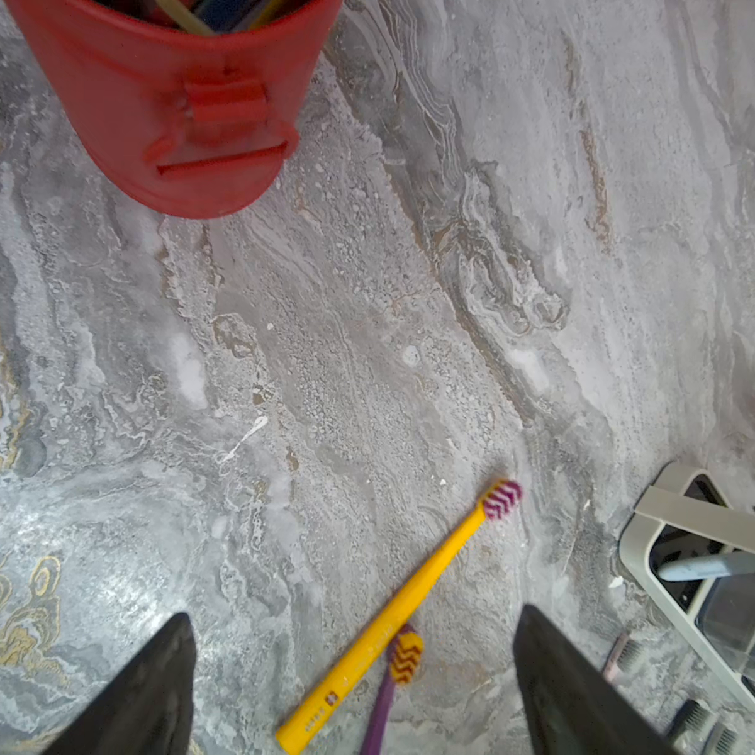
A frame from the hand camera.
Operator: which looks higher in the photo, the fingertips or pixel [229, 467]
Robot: pixel [229, 467]
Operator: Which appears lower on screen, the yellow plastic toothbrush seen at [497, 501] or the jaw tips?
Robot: the jaw tips
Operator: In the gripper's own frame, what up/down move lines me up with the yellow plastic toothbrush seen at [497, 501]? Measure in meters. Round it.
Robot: 0.08 meters down
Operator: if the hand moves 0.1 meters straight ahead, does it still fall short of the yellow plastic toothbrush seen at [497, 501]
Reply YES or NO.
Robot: YES
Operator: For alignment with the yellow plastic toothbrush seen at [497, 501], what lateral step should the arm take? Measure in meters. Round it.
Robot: 0.09 meters to the right
